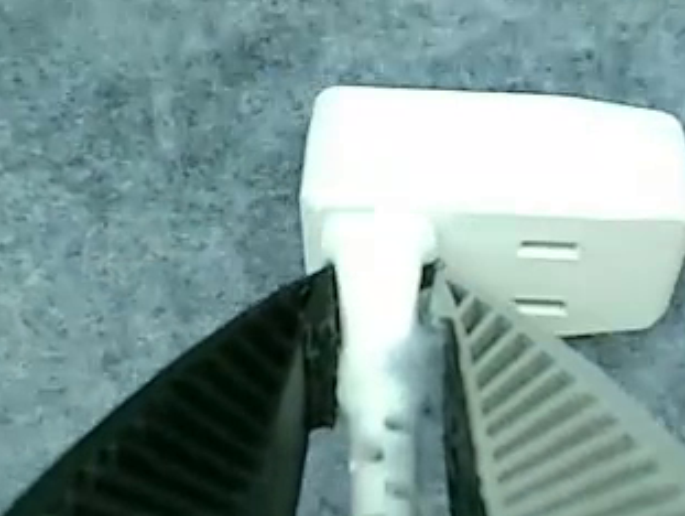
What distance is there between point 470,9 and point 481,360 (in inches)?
4.05

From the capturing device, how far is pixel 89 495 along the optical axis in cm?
9.5

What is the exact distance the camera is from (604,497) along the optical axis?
92mm

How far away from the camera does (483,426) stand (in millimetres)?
103

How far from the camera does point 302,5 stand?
197 millimetres

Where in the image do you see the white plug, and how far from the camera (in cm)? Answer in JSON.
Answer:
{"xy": [371, 362], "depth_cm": 12.9}

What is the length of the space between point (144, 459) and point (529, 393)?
0.04 metres

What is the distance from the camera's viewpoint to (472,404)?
0.348 feet

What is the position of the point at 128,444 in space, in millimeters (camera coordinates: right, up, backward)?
(-21, -18, -102)

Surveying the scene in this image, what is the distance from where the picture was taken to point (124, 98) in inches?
7.98

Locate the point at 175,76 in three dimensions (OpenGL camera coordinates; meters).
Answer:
(-0.034, 0.037, -0.201)

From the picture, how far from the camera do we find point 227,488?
0.10 meters

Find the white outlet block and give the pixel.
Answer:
(498,186)

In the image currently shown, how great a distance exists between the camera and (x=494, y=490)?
0.309 ft
